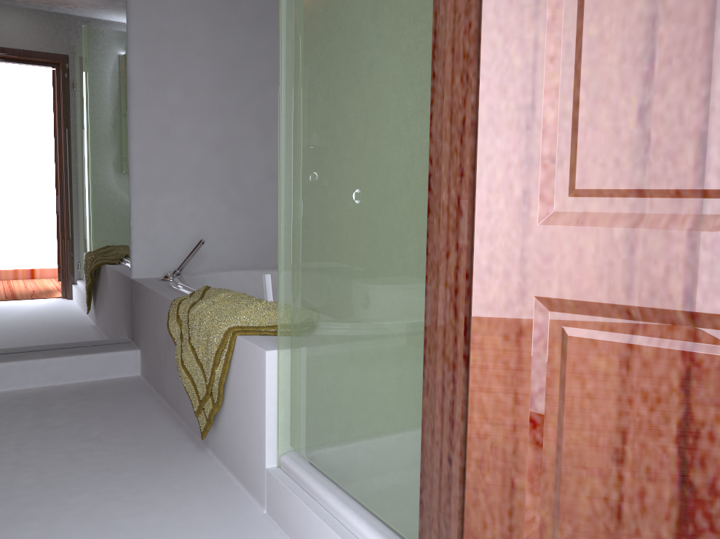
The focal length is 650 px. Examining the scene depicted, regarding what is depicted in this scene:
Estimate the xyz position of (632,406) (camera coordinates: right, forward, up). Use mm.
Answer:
(318, 754, -160)

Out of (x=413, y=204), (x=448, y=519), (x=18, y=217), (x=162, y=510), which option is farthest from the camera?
(x=18, y=217)

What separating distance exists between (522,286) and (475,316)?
0.26ft

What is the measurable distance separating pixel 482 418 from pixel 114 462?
63.6 inches

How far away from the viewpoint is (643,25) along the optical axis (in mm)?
716

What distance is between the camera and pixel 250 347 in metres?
1.83

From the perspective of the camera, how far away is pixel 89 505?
1799 mm

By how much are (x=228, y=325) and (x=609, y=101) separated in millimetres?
1430

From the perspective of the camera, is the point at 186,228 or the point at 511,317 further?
the point at 186,228

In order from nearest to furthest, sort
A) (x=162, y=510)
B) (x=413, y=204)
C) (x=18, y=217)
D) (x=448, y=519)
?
(x=448, y=519) < (x=413, y=204) < (x=162, y=510) < (x=18, y=217)

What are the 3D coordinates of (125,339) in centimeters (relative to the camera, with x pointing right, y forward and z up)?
(-117, 324, -35)

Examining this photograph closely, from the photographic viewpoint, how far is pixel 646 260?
28.7 inches

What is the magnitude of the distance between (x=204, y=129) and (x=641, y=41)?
9.53ft

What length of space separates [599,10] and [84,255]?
286 cm

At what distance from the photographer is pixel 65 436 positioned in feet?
7.59

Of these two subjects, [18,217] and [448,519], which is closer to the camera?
[448,519]

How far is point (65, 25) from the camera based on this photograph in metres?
2.96

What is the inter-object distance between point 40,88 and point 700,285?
3.01m

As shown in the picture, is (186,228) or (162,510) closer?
(162,510)

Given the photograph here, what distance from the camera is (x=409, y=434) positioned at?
1.26 meters

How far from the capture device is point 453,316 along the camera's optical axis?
923 mm

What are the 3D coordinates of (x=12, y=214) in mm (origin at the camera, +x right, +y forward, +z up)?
(-1576, 2932, 248)

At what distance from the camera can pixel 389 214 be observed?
1292mm
